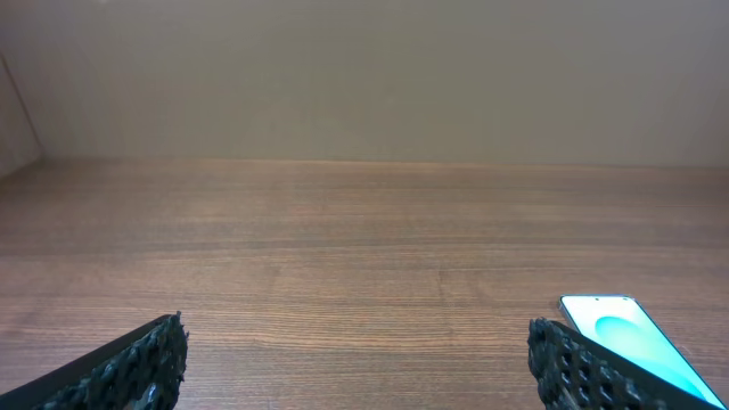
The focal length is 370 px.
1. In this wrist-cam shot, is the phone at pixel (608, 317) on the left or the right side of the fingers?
right
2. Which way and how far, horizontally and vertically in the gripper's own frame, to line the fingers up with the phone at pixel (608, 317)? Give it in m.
0.214 right and 0.156 down
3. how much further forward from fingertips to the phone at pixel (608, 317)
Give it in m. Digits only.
0.175
